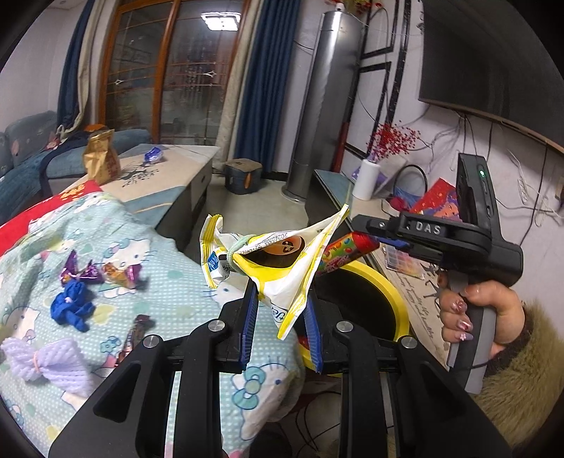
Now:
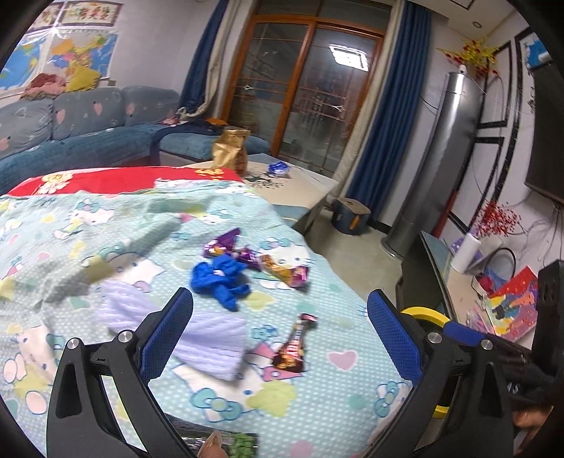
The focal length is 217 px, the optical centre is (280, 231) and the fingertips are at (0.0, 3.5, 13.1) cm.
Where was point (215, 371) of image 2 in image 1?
[76, 390]
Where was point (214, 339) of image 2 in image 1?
[65, 364]
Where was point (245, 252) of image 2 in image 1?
[87, 269]
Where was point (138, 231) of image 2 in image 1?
[16, 286]
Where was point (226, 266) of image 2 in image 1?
[70, 291]
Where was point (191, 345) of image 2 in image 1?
[58, 373]
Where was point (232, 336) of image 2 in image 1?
[70, 358]
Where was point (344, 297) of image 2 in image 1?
[184, 281]
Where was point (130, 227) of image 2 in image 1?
[12, 284]
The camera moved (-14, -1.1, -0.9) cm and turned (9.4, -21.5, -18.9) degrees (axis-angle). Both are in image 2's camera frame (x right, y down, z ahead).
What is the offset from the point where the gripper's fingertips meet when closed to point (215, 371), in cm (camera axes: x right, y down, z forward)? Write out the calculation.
In image 1: (76, 390)
Lens distortion: too large to triangulate
Estimated depth ≈ 15.6 cm
Right of the camera ≈ -5.8 cm
Down from the camera ≈ 12.3 cm
Offset = (right, down, depth) - fingertips = (-5.8, 12.3, 15.6) - (0.0, 3.5, 13.1) = (-5.8, 8.8, 2.5) cm
Is that point where the fingertips would close? no
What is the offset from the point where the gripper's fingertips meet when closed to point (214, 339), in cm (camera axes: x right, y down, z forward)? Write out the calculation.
In image 1: (65, 364)
Lens distortion: too large to triangulate
Estimated depth ≈ 16.7 cm
Right of the camera ≈ -5.8 cm
Down from the camera ≈ 9.5 cm
Offset = (right, down, depth) - fingertips = (-5.8, 9.5, 16.7) - (0.0, 3.5, 13.1) = (-5.8, 6.0, 3.6) cm
Is that point where the fingertips would close? no
